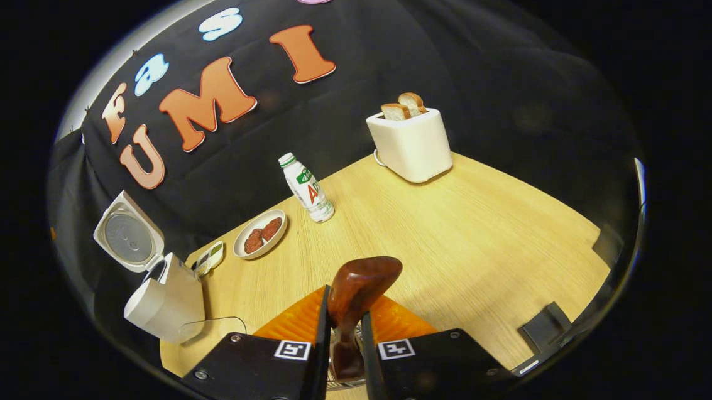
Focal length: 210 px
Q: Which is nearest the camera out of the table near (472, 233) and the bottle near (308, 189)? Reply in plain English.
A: Closer: the table
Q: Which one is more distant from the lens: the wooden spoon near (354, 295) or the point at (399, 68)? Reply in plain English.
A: The point at (399, 68) is more distant.
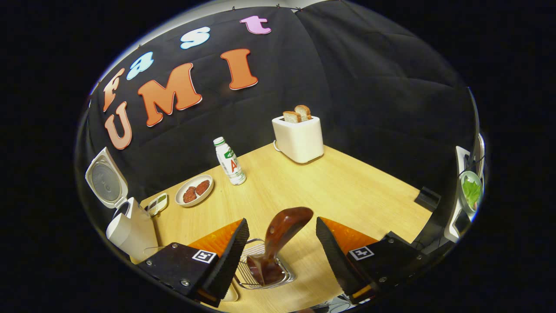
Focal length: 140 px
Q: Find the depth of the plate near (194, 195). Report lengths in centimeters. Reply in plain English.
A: The plate near (194, 195) sits about 46.7cm away.
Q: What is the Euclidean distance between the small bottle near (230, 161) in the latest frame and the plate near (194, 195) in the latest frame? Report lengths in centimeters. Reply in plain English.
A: Just about 24.1cm.
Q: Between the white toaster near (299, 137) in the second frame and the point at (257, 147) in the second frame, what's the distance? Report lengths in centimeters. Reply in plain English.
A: ~42.5cm
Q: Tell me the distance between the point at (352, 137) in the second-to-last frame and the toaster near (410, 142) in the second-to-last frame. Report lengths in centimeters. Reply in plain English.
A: About 40.1cm apart.
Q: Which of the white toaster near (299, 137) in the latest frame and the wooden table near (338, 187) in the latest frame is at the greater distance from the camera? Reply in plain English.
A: the white toaster
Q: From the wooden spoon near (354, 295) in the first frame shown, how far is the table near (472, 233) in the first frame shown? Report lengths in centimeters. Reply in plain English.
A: My estimate is 25.7cm.
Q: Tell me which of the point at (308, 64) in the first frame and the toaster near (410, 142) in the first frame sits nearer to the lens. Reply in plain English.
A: That would be the toaster near (410, 142) in the first frame.
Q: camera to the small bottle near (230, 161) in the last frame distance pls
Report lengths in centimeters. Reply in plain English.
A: Roughly 44.0cm.
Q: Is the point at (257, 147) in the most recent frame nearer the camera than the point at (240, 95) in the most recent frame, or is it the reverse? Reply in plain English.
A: Looks like the point at (240, 95) in the most recent frame.
